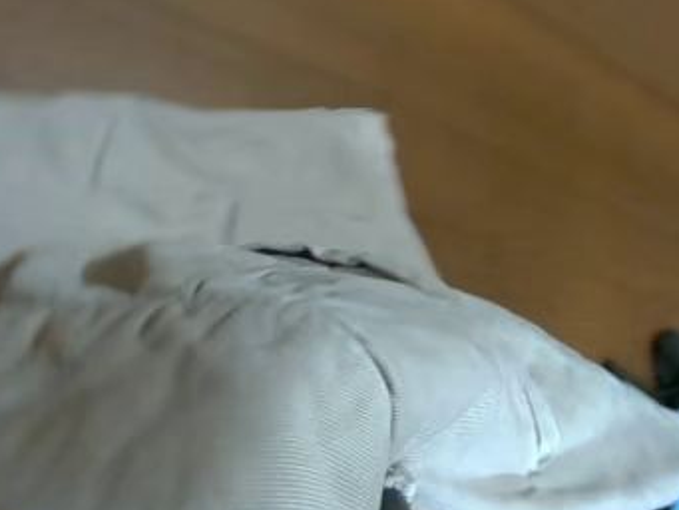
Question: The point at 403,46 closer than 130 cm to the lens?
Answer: yes

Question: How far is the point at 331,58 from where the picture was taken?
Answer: 54.4 cm

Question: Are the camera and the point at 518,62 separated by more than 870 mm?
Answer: no

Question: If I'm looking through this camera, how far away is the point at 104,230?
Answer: 39.2 cm

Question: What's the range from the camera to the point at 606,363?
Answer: 70.8 cm

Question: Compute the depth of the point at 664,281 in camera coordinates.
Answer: 79.6 cm

